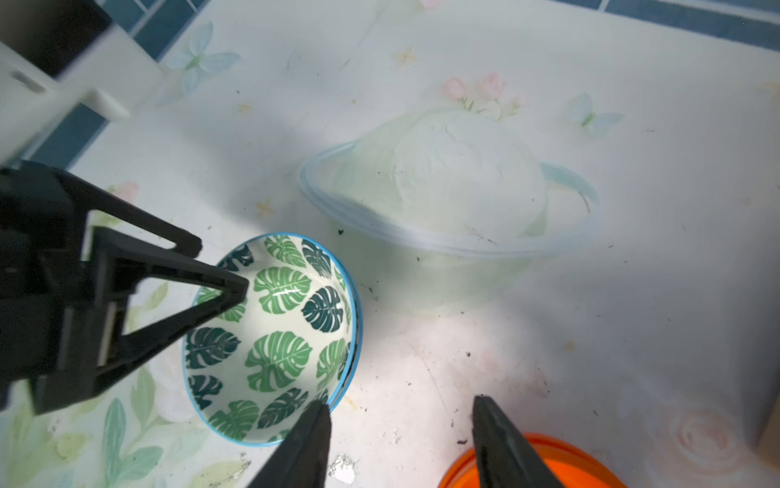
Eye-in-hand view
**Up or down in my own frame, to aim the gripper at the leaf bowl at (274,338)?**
Down.

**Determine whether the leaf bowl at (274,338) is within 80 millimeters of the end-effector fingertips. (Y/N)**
N.

